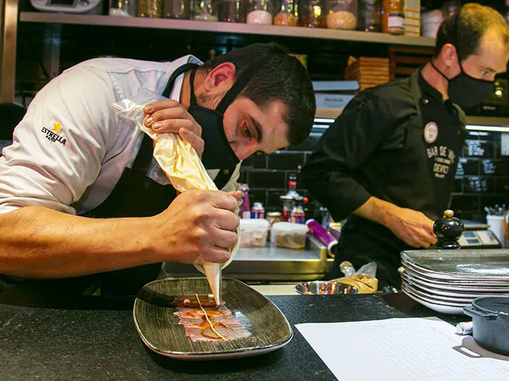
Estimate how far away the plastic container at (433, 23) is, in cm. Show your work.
Edge pixels: (432, 10), (432, 38)
Actual span ≈ 16.4 cm
Span in pixels = 38 - 10 = 28 px
Focal length ≈ 500 px
Depth = focal length * actual span / span in pixels = 500 * 16.4 / 28 = 292.9 cm
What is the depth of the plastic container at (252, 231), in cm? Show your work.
Edge pixels: (239, 232), (269, 232)
Actual span ≈ 16.2 cm
Span in pixels = 269 - 239 = 30 px
Depth = focal length * actual span / span in pixels = 500 * 16.2 / 30 = 270.0 cm
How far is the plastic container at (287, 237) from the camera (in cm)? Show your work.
Edge pixels: (270, 231), (308, 231)
Actual span ≈ 20.8 cm
Span in pixels = 308 - 270 = 38 px
Depth = focal length * actual span / span in pixels = 500 * 20.8 / 38 = 273.7 cm
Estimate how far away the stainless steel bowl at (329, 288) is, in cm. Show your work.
Edge pixels: (294, 289), (357, 289)
Actual span ≈ 16.7 cm
Span in pixels = 357 - 294 = 63 px
Depth = focal length * actual span / span in pixels = 500 * 16.7 / 63 = 132.5 cm
